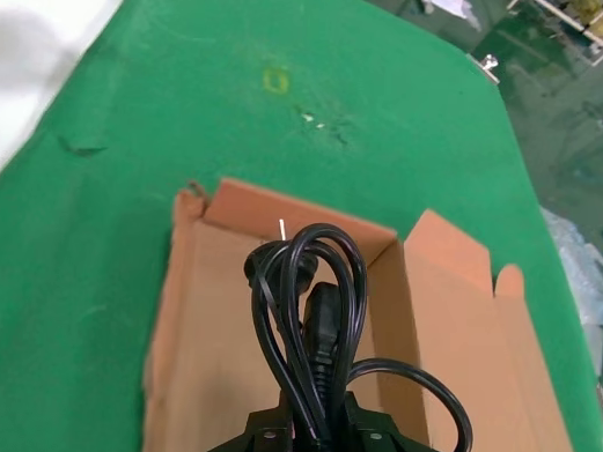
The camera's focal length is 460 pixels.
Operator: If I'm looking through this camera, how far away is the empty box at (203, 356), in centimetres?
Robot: 33.4 cm.
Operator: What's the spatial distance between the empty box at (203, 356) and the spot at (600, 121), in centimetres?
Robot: 403.0 cm.
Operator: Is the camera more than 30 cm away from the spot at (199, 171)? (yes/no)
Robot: Yes.
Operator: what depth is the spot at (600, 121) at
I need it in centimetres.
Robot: 350.1 cm.
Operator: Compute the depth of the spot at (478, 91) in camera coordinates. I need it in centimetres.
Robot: 79.9 cm.
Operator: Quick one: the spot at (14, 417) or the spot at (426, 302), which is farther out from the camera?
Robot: The spot at (426, 302).
